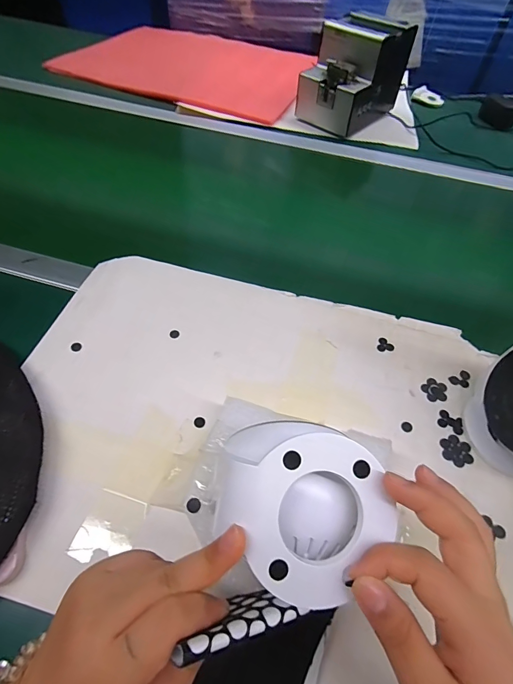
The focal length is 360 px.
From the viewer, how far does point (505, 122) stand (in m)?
0.763

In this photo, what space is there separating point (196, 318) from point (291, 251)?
0.953 metres

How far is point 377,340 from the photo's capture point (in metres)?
0.408

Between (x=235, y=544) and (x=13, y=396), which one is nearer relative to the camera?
(x=235, y=544)

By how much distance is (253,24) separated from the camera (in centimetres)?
92.4

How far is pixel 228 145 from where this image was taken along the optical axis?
1149 millimetres

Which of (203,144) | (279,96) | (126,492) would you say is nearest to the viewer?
(126,492)

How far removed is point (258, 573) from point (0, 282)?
0.403 metres

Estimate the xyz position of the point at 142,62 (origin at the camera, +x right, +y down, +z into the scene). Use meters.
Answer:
(-0.264, -0.651, 0.840)

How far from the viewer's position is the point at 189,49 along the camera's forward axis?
3.014ft

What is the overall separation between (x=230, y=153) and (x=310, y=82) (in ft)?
1.778

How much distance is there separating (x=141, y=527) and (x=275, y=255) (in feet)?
3.714

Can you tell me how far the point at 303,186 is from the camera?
3.825 feet

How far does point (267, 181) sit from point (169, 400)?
1.023 metres

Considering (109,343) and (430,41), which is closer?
(109,343)

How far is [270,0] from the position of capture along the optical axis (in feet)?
2.912

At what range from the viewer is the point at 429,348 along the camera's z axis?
40.3 centimetres

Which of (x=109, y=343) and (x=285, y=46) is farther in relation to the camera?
(x=285, y=46)

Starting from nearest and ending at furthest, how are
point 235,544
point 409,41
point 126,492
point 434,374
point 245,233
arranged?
point 235,544 → point 126,492 → point 434,374 → point 409,41 → point 245,233

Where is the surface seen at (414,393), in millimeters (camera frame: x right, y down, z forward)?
(163, 53, 372)

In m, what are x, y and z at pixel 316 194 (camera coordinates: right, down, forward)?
(0.197, -0.483, 1.180)

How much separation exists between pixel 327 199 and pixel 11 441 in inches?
44.46

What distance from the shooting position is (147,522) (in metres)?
0.289
